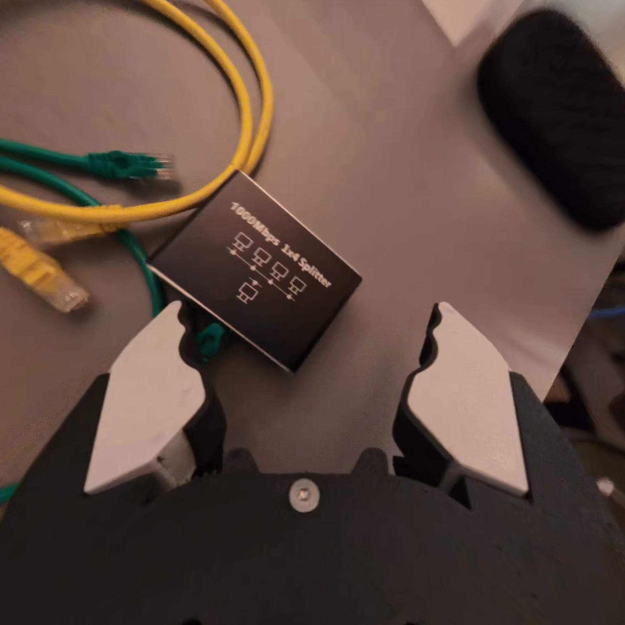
How far into the scene is the spot at 81,318, counting from the camera (millimeters)? Use a full sentence.
The camera's distance to the spot at 81,318 comes out to 127 mm.
How far into the scene is the spot at 332,349, counting from the camera (millimeters)? Use a full sentence.
The camera's distance to the spot at 332,349 comes out to 161 mm.
How far into the scene is the spot at 217,327, counting from the camera (millimeters)? Use a full sentence.
The camera's distance to the spot at 217,327 comes out to 137 mm.
How far into the scene is the spot at 452,526, counting from the camera (millimeters)? Use a full sentence.
The camera's distance to the spot at 452,526 comes out to 46 mm.
How far into the scene is the spot at 342,337, counting from the camera (millimeters)? Use a full sentence.
The camera's distance to the spot at 342,337 comes out to 163 mm.
How far into the scene is the spot at 153,382, counting from the camera (millimeters)? Use a full sentence.
The camera's distance to the spot at 153,382 comes out to 78 mm.
Please tell me the depth of the spot at 343,173 as seen from the camera. Measure in millimeters. Use a full sentence.
The distance from the camera to the spot at 343,173 is 171 mm.
Estimate, in the real 3D scene, the distance from the spot at 153,382 to the spot at 343,173. Measure in millimeters. Use a full sentence.
The estimated distance from the spot at 343,173 to the spot at 153,382 is 161 mm.
